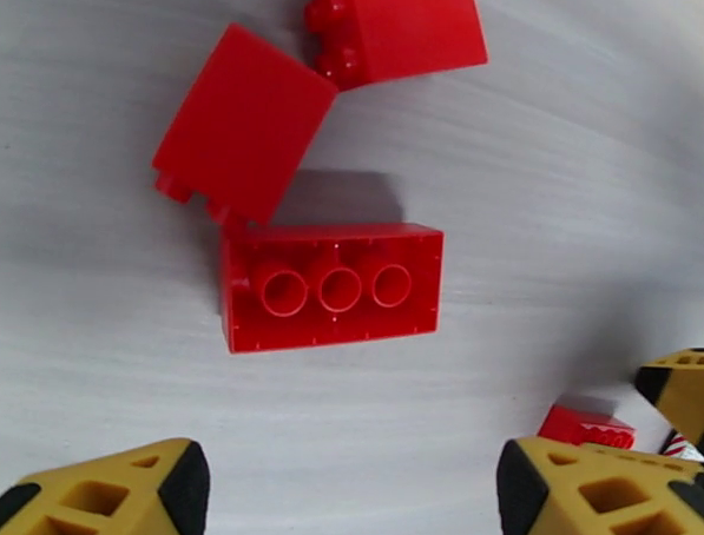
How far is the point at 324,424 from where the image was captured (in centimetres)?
17.0

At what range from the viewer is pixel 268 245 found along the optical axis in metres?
0.127

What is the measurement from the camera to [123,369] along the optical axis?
0.139m

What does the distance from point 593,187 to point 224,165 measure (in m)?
0.163

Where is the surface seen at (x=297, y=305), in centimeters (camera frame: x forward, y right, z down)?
(13.2, -1.4, 1.0)

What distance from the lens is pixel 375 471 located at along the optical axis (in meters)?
0.184

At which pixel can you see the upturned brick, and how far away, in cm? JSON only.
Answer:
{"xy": [331, 286], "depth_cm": 13.8}

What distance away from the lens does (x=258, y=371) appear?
156 millimetres

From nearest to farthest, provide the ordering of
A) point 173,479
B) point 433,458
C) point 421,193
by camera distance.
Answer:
point 173,479 < point 421,193 < point 433,458

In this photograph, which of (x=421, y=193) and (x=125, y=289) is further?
(x=421, y=193)

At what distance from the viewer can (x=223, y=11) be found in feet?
0.419

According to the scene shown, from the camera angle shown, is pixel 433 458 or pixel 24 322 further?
pixel 433 458

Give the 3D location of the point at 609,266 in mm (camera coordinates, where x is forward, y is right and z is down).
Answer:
(213, 122, 1)

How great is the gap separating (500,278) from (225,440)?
0.117 meters

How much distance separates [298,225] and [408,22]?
0.223 ft

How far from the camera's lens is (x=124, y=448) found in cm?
14.4

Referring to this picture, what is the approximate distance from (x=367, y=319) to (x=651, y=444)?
26.9 cm

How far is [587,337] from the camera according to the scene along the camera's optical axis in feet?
0.713
